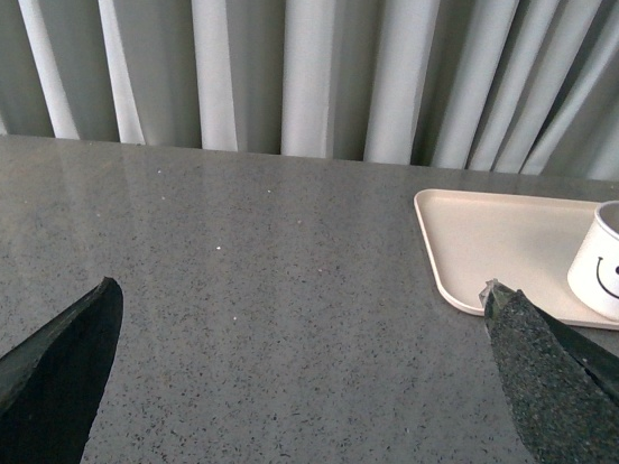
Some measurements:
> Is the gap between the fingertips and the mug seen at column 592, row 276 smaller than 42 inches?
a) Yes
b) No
a) Yes
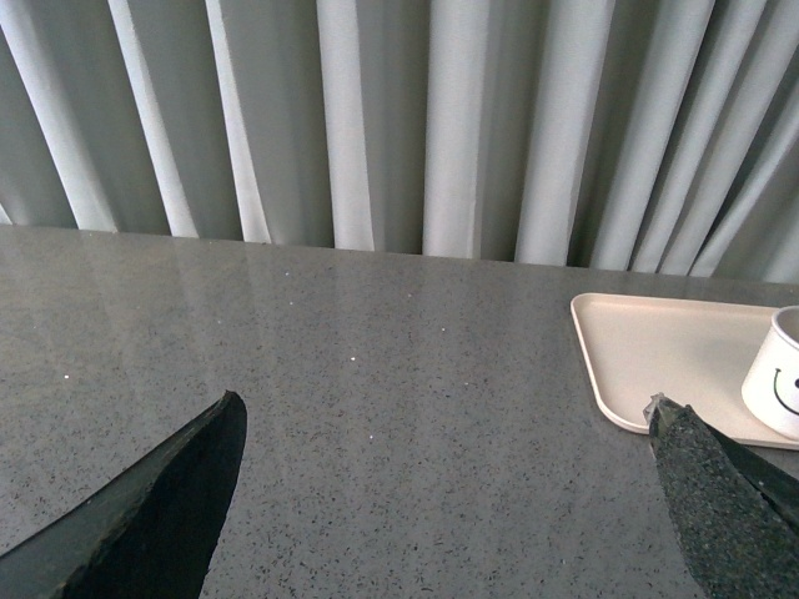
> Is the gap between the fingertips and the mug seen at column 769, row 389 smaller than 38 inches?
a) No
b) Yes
b) Yes
